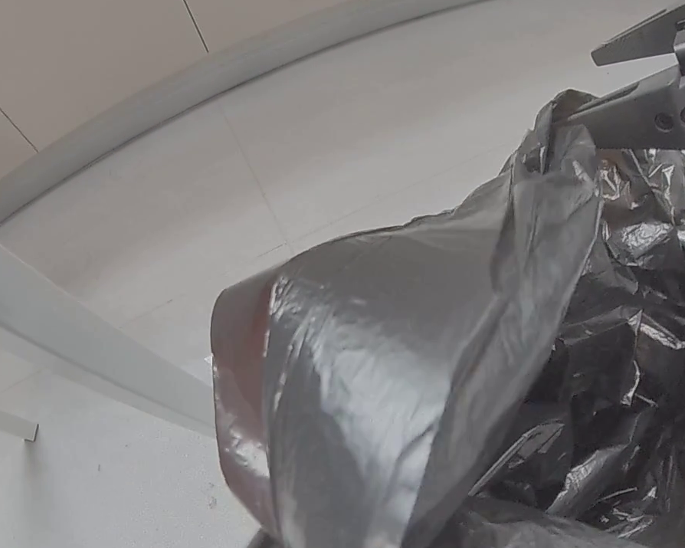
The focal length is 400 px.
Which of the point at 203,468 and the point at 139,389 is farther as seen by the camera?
the point at 203,468

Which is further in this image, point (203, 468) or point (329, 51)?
point (329, 51)

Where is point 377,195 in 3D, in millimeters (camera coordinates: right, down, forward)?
(48, -108, 538)

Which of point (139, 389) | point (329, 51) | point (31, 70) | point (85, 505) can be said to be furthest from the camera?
point (329, 51)

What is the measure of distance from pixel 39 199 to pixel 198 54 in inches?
18.95

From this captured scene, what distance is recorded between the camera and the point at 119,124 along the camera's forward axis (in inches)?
27.96

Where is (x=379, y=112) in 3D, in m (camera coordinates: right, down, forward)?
(0.064, -0.270, 0.641)

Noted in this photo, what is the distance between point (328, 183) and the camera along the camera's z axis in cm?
56.8

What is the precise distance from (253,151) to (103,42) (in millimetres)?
327

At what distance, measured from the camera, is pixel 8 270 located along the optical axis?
10.5cm

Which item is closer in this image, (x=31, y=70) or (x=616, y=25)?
(x=31, y=70)

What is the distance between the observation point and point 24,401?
0.452 m

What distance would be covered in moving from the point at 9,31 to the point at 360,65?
24.93 inches

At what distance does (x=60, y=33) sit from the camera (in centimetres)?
49.9

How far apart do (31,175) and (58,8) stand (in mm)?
365

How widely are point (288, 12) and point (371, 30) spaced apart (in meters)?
0.226

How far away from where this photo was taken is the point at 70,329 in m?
0.131

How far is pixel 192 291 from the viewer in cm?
50.4

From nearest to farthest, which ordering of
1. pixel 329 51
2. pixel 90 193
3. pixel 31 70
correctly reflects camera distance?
pixel 31 70
pixel 90 193
pixel 329 51

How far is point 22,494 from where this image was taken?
373 millimetres

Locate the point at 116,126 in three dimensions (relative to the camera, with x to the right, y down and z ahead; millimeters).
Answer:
(-456, -310, 714)

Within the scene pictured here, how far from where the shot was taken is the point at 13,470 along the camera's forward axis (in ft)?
1.292

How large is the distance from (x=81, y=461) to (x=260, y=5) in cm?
77.1
